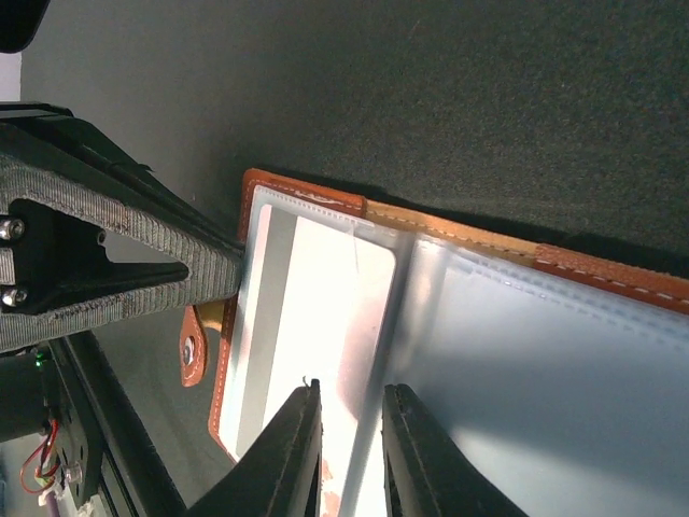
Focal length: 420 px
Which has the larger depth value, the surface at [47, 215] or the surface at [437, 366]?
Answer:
surface at [47, 215]
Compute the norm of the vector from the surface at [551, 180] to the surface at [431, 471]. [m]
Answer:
0.056
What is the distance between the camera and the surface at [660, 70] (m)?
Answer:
0.067
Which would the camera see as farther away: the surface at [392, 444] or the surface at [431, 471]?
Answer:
surface at [392, 444]
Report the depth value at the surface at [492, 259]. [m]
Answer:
0.086
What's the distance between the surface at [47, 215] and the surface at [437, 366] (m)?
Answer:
0.121
